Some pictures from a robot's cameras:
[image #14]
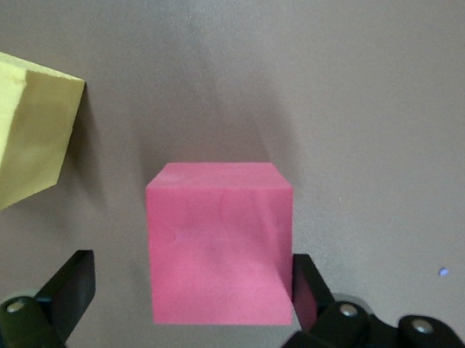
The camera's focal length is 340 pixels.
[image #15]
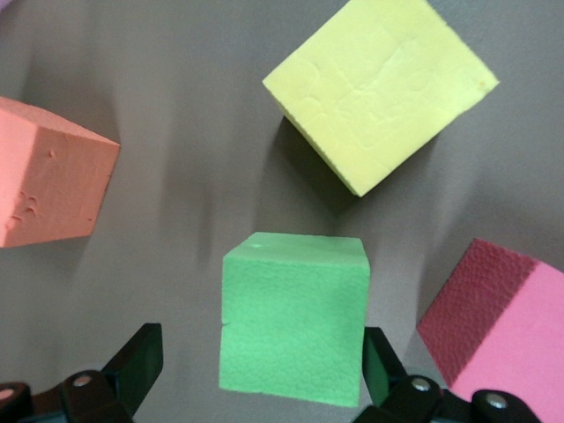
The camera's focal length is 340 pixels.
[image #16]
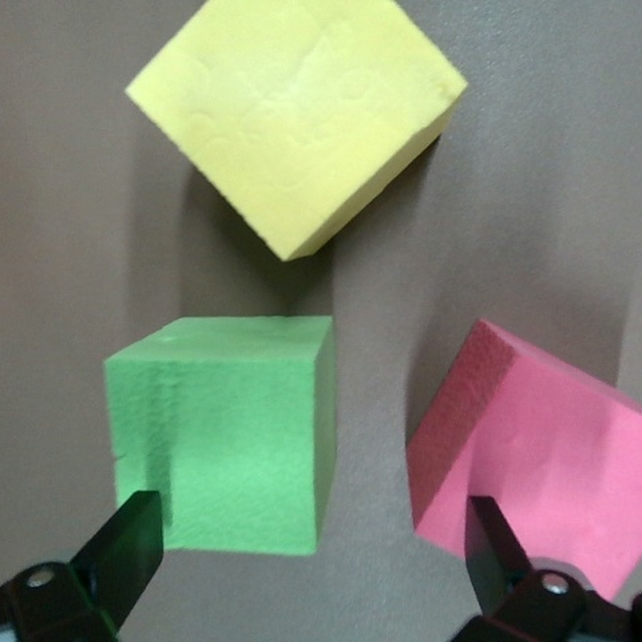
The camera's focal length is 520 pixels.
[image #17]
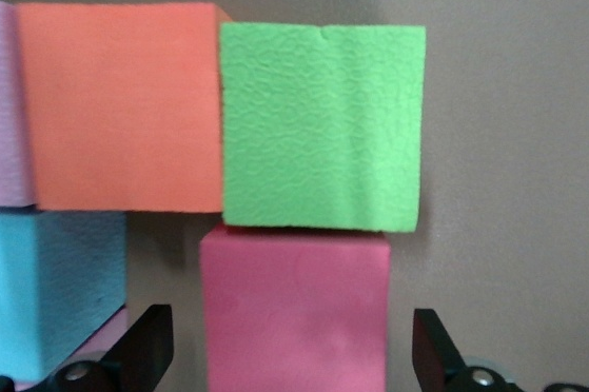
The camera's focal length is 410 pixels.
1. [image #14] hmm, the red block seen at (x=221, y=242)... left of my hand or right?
Right.
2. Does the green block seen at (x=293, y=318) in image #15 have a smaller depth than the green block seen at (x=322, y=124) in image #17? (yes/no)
No.
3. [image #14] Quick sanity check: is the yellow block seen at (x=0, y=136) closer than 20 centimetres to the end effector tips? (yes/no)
Yes.
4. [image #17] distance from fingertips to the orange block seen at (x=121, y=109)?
10.5 centimetres.
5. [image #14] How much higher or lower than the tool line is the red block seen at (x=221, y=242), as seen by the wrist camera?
2.5 centimetres up.
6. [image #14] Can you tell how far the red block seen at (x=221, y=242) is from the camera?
13.4 centimetres.
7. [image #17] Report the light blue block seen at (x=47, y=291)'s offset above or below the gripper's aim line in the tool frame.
2.6 centimetres up.
